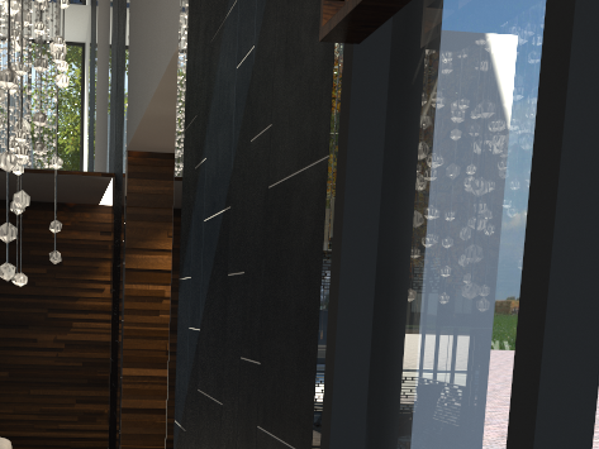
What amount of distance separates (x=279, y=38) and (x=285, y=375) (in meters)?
0.77

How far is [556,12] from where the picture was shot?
1.06 meters

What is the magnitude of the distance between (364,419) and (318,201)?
0.56 meters

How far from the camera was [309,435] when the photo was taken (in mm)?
2079

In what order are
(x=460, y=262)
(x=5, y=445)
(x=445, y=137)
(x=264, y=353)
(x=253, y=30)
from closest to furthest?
(x=460, y=262), (x=445, y=137), (x=264, y=353), (x=253, y=30), (x=5, y=445)

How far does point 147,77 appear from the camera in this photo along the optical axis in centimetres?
621

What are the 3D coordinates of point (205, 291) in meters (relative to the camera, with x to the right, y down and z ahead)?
(-0.30, 0.21, 3.59)

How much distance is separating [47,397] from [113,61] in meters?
4.18

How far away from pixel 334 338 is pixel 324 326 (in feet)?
1.03

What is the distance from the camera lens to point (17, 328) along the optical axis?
1173 centimetres

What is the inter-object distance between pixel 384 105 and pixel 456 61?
0.95 feet

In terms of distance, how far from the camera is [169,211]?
7865 mm

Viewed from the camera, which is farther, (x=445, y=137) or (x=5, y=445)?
(x=5, y=445)

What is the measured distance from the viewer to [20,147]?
9.98 ft

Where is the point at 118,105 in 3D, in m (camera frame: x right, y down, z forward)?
(-1.42, -0.90, 8.92)

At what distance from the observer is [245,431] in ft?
9.04

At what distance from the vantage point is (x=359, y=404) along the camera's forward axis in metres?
1.71

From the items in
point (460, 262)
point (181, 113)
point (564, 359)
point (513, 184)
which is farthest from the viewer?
point (181, 113)

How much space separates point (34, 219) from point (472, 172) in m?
10.9

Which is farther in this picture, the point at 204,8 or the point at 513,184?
the point at 204,8

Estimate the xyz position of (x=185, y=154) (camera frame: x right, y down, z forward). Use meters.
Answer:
(-0.43, -0.25, 4.32)

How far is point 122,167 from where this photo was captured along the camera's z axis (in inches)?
323

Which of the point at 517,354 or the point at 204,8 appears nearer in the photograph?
the point at 517,354
